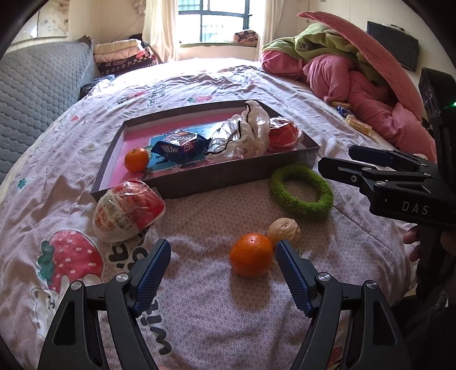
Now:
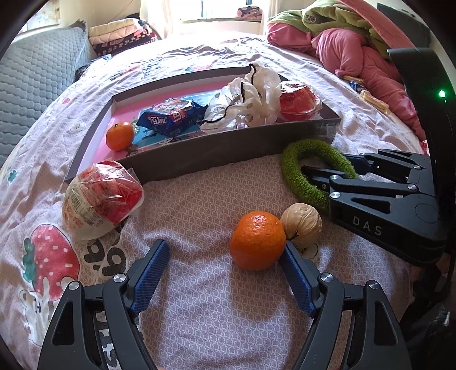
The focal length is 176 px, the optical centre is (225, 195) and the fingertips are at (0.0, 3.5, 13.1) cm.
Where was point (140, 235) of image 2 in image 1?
[160, 238]
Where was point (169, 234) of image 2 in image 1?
[184, 238]
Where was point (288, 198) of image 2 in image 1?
[275, 211]
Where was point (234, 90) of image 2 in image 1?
[233, 125]
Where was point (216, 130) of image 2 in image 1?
[218, 160]
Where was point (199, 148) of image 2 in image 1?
[205, 175]
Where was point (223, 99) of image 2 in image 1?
[223, 134]
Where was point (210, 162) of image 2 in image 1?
[213, 185]
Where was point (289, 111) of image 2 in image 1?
[276, 143]
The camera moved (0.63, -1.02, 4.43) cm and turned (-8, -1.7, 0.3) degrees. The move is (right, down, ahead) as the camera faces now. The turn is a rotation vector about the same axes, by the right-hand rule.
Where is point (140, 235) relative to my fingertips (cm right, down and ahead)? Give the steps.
Same point in image 1: (160, 238)
Lens distortion: too large to triangulate
Depth by eye ~ 11.6 cm
Right of the camera ~ -6.2 cm
Down from the camera ~ 3.0 cm
From the fingertips = (right, down, depth) - fingertips = (-6.2, 3.0, 11.6) - (0.0, 3.5, 13.1) = (-6.2, -0.5, -1.5) cm
Is that point where the fingertips would close? no
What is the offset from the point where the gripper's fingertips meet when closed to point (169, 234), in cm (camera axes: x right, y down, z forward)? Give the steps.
Same point in image 1: (184, 238)
Lens distortion: small
Without the rotation = (184, 238) rotated by (8, 1.7, -0.3) degrees = (191, 213)
Parallax in x = 191 - 169 = 22 px
Pixels from centre = 191 - 225 = -34 px
Depth = (focal length * move right - pixels from centre * move ahead) / parallax = (176 * 0.63 - (-34) * 4.43) / 22 = (110.88 - (-150.62)) / 22 = 261.5 / 22 = 11.9 cm
Right of the camera ~ -4.0 cm
Down from the camera ~ 2.8 cm
From the fingertips = (right, down, depth) - fingertips = (-4.0, 2.8, 11.9) - (0.0, 3.5, 13.1) = (-4.0, -0.7, -1.2) cm
Is that point where the fingertips would close? maybe
